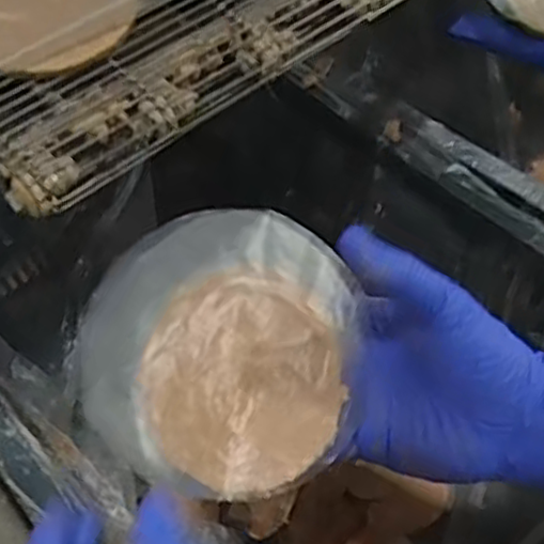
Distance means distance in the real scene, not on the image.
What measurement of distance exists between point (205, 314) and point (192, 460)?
61mm

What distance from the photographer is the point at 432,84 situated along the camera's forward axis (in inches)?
33.02

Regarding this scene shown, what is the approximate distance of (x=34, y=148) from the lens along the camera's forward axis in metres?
0.355

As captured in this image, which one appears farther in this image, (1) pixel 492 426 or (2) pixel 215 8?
(2) pixel 215 8

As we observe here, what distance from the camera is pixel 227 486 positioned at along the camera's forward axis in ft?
0.998

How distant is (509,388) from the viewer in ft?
0.972

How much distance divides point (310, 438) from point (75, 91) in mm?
201

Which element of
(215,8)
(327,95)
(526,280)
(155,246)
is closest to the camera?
(155,246)

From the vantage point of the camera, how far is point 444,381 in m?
0.305

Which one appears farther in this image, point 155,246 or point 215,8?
point 215,8

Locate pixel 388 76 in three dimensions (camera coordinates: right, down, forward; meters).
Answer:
(0.129, -0.213, 0.843)

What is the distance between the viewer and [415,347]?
0.308 meters

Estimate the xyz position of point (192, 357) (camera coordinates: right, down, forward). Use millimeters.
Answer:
(-33, 36, 318)

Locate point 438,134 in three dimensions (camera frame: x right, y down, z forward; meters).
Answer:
(0.123, -0.101, 0.562)

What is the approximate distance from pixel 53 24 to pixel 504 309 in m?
0.359

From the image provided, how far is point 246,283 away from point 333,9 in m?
0.171

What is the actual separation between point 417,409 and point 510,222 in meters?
0.236

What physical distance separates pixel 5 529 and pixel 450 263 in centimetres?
35.9

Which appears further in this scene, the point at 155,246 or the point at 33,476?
the point at 33,476

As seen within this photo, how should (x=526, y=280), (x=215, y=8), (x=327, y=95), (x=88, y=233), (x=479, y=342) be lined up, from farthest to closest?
(x=88, y=233)
(x=327, y=95)
(x=526, y=280)
(x=215, y=8)
(x=479, y=342)

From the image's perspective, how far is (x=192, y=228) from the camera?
342 millimetres

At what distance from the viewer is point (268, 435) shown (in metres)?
0.312

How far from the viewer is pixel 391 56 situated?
82.9 centimetres
